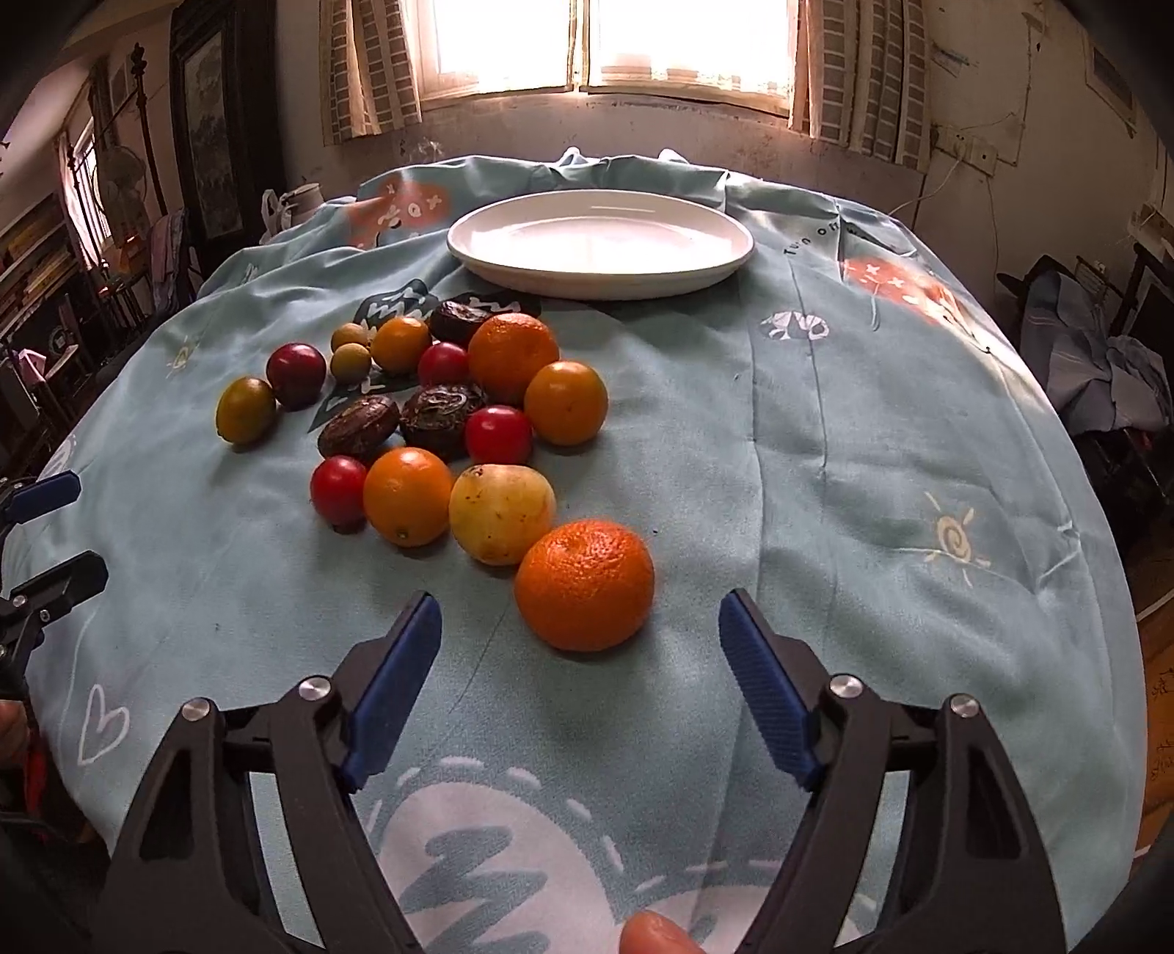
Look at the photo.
Prompt: Would a camera move just long enough to touch the brown-green fruit at pixel (246, 409) be too short to touch the orange fruit at pixel (585, 584)?
A: yes B: no
Response: B: no

Prompt: Relative to the brown-green fruit at pixel (246, 409), is steering to the left a move toward or away from it?
A: toward B: away from
Response: A: toward

Prompt: Which fits the blank to make this true, farther from or closer to: 'the orange fruit at pixel (585, 584) is ___ the camera than the brown-green fruit at pixel (246, 409)'?
A: closer to B: farther from
Response: A: closer to

Prompt: From the camera's view, is it untrue that the orange fruit at pixel (585, 584) is not to the left of the brown-green fruit at pixel (246, 409)?
A: yes B: no
Response: B: no

Prompt: Sweeping a ruler's edge bottom-to-top across the picture, which object does it meet first, the brown-green fruit at pixel (246, 409) or the orange fruit at pixel (585, 584)?
A: the brown-green fruit B: the orange fruit
Response: B: the orange fruit

